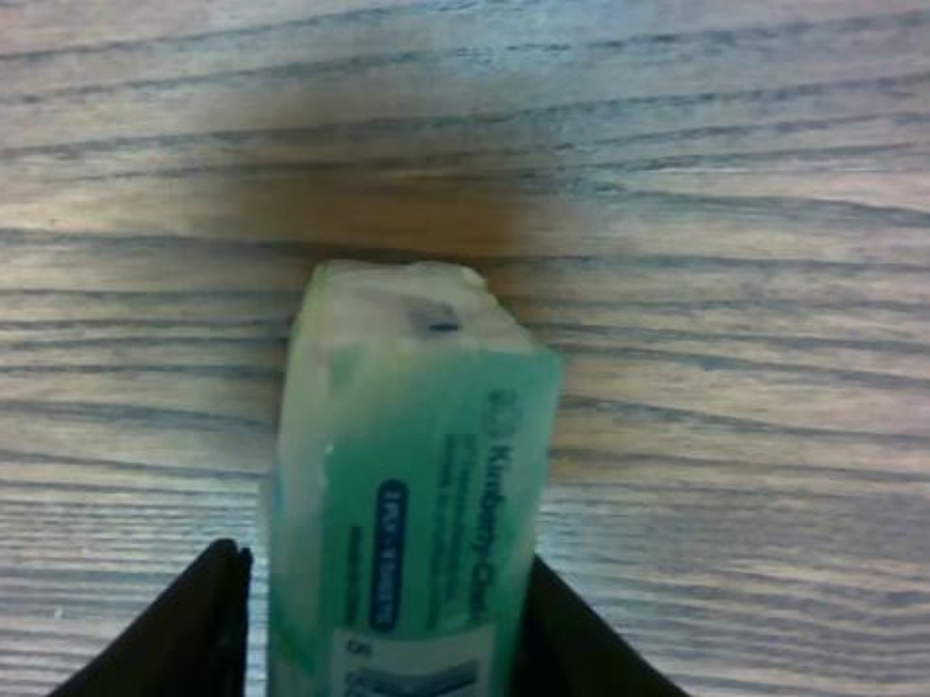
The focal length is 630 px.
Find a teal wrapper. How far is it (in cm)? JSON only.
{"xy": [423, 378], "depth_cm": 6.1}
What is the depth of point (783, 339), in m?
0.10
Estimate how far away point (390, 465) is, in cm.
6.2
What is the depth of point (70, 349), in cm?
10.9
